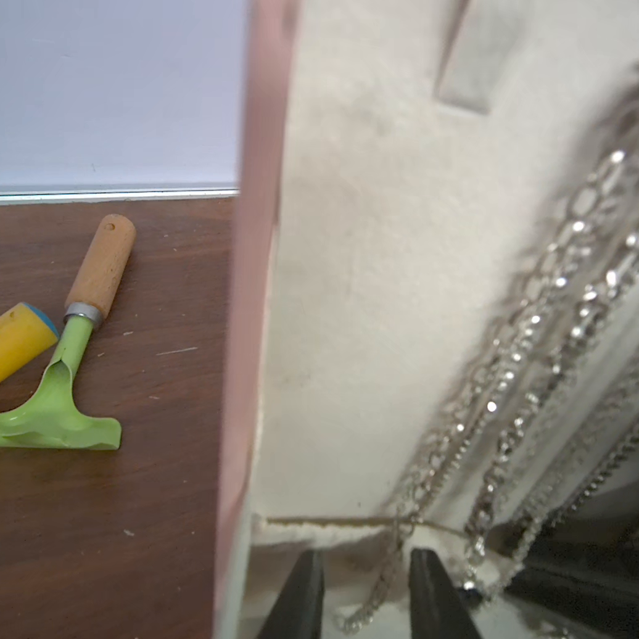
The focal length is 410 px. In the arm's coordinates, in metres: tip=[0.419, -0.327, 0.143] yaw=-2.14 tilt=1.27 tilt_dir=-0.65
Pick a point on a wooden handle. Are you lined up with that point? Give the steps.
Wooden handle: pixel (95, 285)
Where the gripper would land if lowered vertically: (361, 548)
Error right in the image ≈ -0.147 m
Error up in the image ≈ 0.168 m
Image right, in the arm's axes = (cos(yaw), sin(yaw)) = (cos(-2.14), sin(-2.14)) = (-0.539, -0.842)
Image up, in the arm's axes = (-sin(yaw), cos(yaw)) = (0.842, -0.539)
Move = error right * image right + error up * image up = -0.147 * (-0.539, -0.842) + 0.168 * (0.842, -0.539) = (0.221, 0.033) m
Goal = tip + move = (0.419, -0.327) + (0.221, 0.033) = (0.640, -0.294) m
Length of the move = sqrt(0.221^2 + 0.033^2) = 0.223 m
Lined up (within 0.02 m)? 0.223 >= 0.02, so no
